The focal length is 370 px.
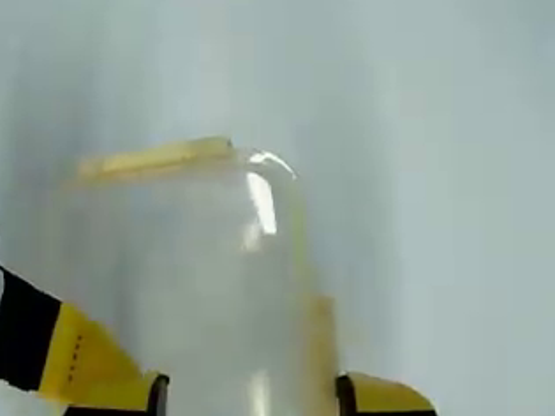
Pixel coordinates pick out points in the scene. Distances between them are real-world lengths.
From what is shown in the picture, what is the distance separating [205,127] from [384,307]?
141 millimetres

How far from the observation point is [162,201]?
0.203 metres

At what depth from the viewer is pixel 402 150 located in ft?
0.668

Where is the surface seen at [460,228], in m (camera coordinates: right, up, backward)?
(0.105, -0.011, -0.196)

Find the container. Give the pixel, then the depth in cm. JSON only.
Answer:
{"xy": [212, 314], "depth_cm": 19.3}

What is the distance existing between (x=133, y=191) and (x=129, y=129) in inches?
1.53

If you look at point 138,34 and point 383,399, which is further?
point 138,34

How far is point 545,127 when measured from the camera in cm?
20.4

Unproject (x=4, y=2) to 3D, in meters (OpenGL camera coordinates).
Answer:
(-0.247, 0.195, -0.238)

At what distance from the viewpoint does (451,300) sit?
0.190m

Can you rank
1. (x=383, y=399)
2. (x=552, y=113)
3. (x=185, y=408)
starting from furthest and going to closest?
(x=552, y=113), (x=185, y=408), (x=383, y=399)

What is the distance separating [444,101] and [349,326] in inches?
5.70

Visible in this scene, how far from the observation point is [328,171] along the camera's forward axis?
203 mm

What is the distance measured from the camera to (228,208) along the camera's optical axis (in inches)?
7.92

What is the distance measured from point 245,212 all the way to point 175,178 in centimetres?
4.5

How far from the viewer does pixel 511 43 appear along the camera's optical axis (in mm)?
215

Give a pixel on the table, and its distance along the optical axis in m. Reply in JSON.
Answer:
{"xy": [458, 50], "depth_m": 0.214}

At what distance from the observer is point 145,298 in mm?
195

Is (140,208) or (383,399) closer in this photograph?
(383,399)
